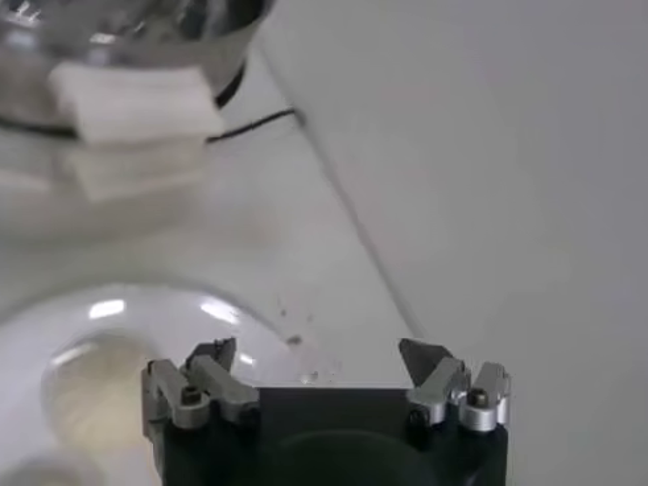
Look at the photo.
Of the point at (x=176, y=118) and the point at (x=479, y=223), the shallower in depth is the point at (x=176, y=118).
Taking depth into account, the point at (x=132, y=451) and the point at (x=176, y=118) are 23 cm apart.
The real-world distance between the point at (x=479, y=223) and the point at (x=400, y=379) is approximately 17 cm.
Comparing the point at (x=400, y=379) and the point at (x=132, y=451), the smaller distance from the camera belongs to the point at (x=132, y=451).
